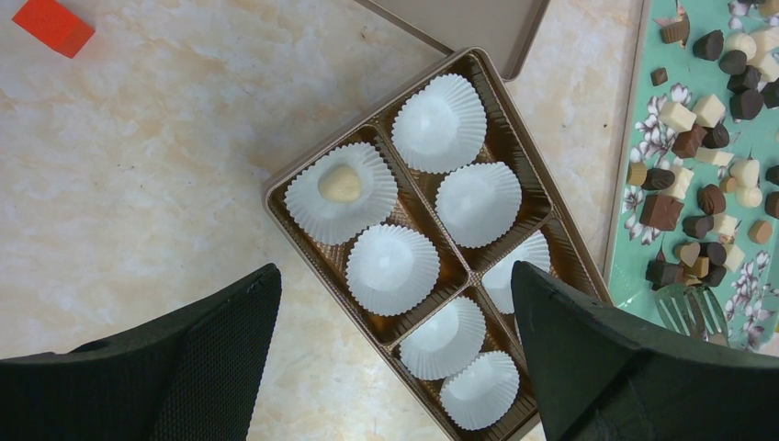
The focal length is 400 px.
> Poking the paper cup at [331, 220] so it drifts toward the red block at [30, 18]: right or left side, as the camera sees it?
right
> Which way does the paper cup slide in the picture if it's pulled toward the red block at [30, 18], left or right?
left
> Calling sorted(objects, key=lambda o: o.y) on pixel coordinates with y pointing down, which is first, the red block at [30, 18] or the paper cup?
the red block
